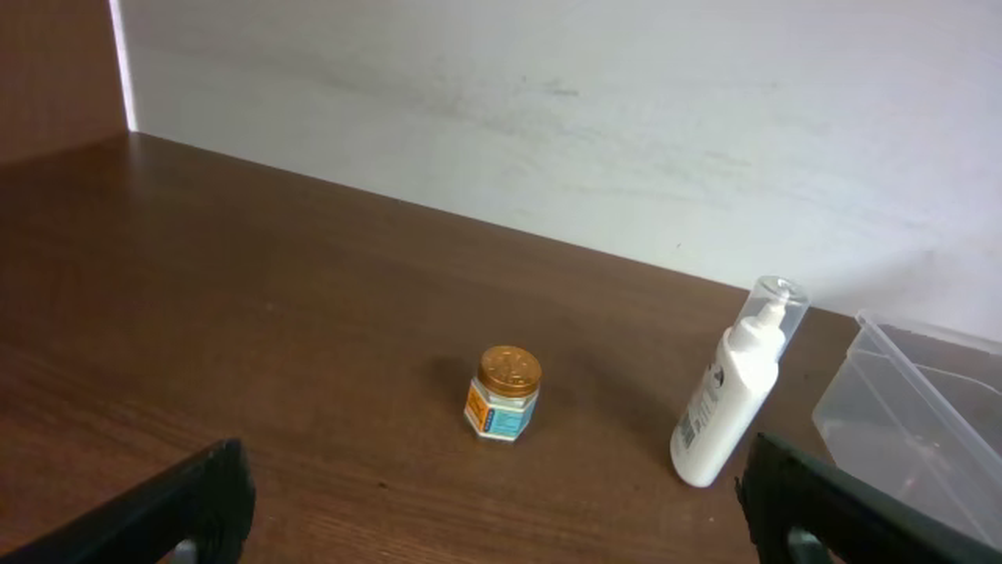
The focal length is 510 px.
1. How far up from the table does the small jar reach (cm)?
5.2cm
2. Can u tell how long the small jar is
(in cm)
5.9cm
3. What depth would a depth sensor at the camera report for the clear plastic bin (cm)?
30.4cm
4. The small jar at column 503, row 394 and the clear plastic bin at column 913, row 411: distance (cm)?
24.8cm
